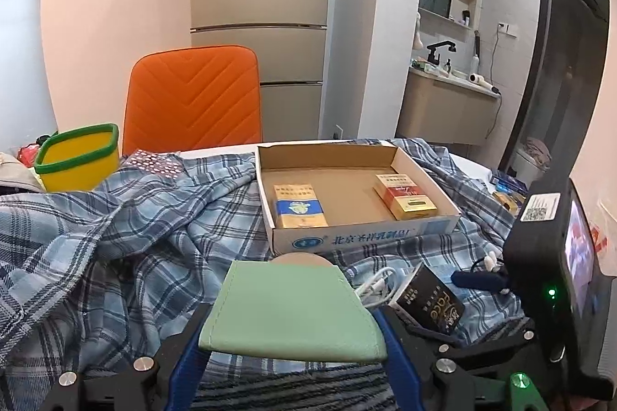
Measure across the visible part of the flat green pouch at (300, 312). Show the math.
True size ~ 6.9 cm
Edges: (211, 309), (372, 315)
Size in pixels = sqrt((372 - 211)**2 + (315 - 309)**2) = 161 px
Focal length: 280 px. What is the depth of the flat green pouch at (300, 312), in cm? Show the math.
Depth = focal length * true size / size in pixels = 280 * 6.9 / 161 = 12.0 cm
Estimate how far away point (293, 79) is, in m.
1.01
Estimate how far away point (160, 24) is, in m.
1.03
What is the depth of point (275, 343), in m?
0.10
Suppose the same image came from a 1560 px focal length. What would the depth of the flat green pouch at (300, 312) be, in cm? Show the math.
Depth = focal length * true size / size in pixels = 1560 * 6.9 / 161 = 66.9 cm
